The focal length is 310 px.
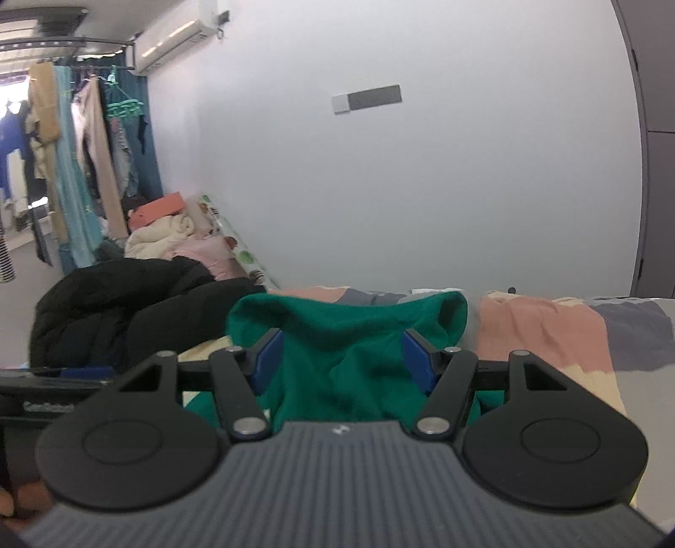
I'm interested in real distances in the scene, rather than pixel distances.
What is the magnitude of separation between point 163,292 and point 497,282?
1469 mm

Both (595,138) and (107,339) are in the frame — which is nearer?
(107,339)

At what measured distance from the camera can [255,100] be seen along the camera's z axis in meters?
1.53

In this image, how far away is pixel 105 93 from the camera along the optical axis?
44.28 inches

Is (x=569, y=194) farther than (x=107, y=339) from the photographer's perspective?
Yes

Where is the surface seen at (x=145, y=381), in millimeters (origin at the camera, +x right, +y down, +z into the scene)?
(-57, 33, 74)

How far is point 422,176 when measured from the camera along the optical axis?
1421mm

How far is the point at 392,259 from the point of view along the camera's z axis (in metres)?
1.63

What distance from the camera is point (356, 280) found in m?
1.76

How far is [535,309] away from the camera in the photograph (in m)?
0.46

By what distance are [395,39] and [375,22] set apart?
0.476ft

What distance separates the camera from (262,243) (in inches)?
73.24

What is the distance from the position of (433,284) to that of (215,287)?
1.22 metres

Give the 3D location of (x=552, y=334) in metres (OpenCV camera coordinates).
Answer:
(0.319, 0.104, 0.399)

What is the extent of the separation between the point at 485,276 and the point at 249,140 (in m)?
1.47

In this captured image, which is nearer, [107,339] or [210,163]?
[107,339]

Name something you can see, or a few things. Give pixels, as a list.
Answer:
- rack (84,43)

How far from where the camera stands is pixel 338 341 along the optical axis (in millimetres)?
429
